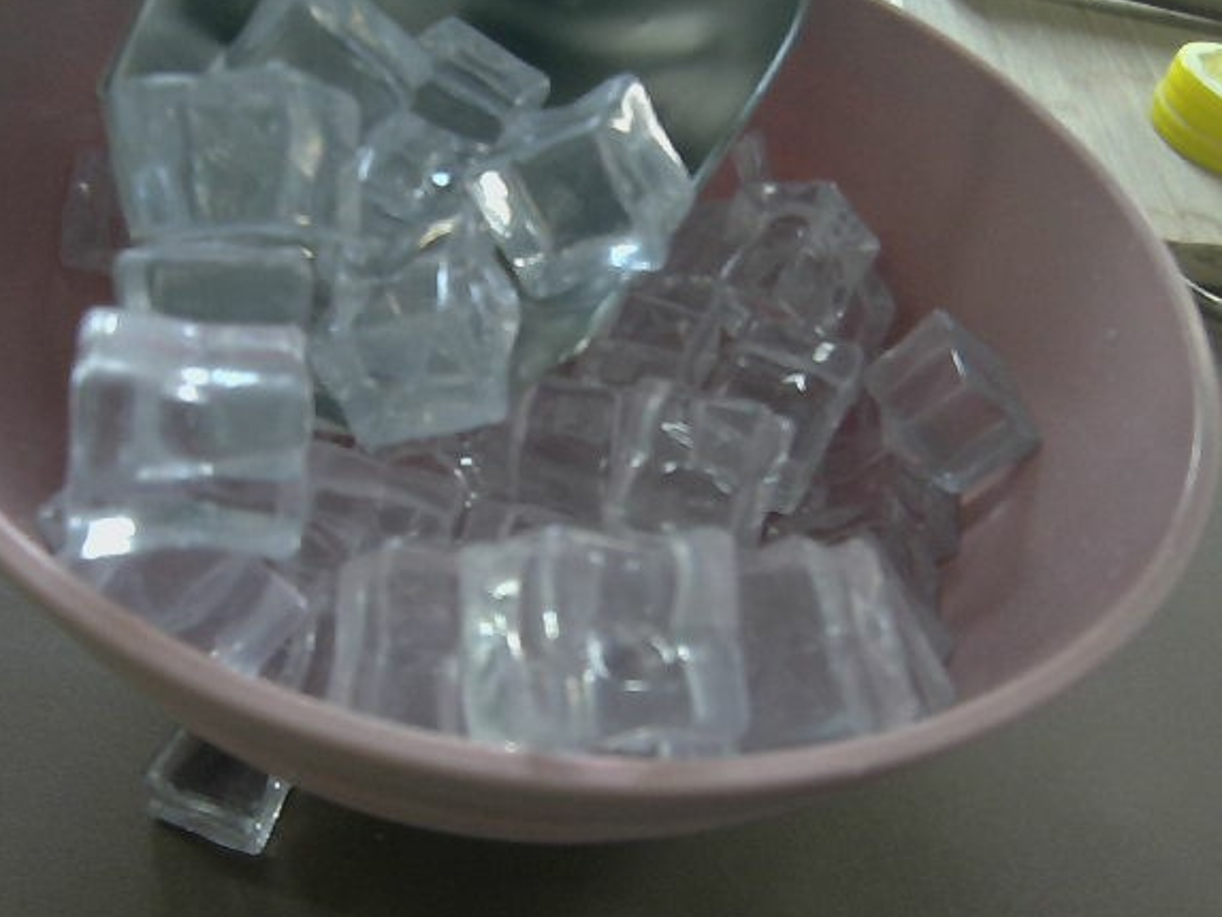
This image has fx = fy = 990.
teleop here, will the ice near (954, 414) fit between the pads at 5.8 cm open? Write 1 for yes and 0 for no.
1
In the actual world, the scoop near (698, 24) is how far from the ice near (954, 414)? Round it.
About 9 cm.
